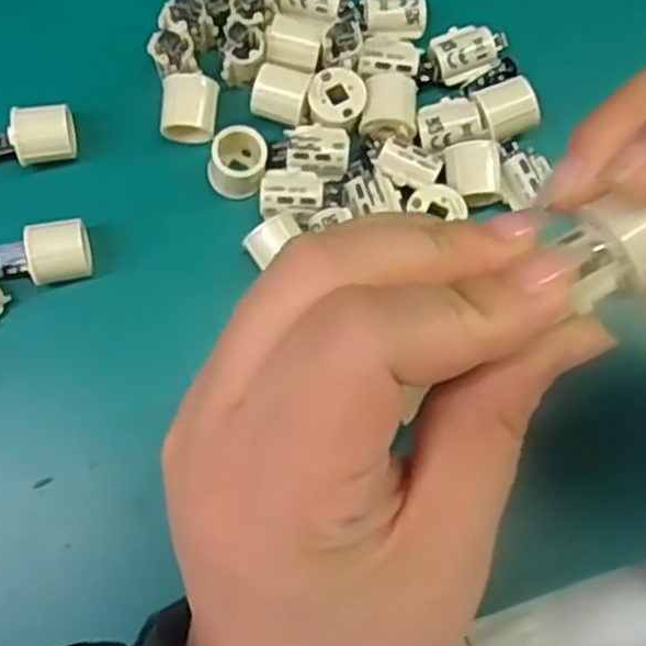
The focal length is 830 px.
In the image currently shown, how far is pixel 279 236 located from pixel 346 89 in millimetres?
58

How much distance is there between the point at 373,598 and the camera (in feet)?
0.482

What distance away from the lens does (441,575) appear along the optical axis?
0.159 meters

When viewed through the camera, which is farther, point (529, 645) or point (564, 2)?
point (564, 2)

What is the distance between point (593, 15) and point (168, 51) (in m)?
0.188

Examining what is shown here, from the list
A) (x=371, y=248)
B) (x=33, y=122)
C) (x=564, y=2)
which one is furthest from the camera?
(x=564, y=2)

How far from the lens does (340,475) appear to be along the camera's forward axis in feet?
0.443

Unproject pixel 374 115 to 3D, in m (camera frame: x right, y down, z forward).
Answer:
(0.018, -0.072, 0.286)

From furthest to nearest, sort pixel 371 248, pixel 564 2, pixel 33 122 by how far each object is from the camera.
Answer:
pixel 564 2 → pixel 33 122 → pixel 371 248

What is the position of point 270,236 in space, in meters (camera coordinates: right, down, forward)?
(-0.017, -0.028, 0.270)

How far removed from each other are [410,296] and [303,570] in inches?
1.94

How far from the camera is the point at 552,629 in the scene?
10.91 inches

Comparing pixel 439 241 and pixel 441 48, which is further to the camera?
pixel 441 48

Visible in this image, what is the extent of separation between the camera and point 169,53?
11.04 inches

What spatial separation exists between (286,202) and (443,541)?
152 mm

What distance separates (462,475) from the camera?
158mm

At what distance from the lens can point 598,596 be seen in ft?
0.918

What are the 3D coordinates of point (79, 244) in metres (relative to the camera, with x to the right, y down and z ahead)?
(-0.080, -0.026, 0.271)

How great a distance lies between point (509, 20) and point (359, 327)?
0.256m

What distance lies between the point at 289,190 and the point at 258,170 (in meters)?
0.013

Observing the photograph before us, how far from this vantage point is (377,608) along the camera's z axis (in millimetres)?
148

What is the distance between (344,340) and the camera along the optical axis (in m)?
0.131
